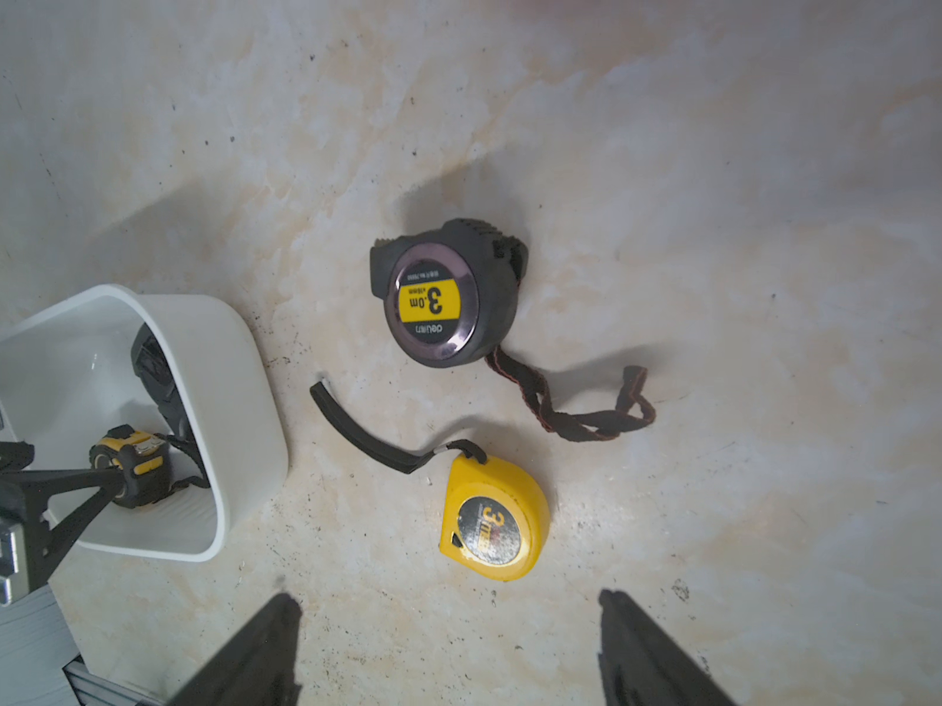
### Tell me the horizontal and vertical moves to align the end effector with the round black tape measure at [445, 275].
left by 0.4 cm, then up by 4.8 cm

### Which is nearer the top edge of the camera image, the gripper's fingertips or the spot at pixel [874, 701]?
the gripper's fingertips

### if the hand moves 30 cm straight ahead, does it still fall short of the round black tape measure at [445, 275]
no

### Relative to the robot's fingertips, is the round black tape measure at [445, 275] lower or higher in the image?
higher

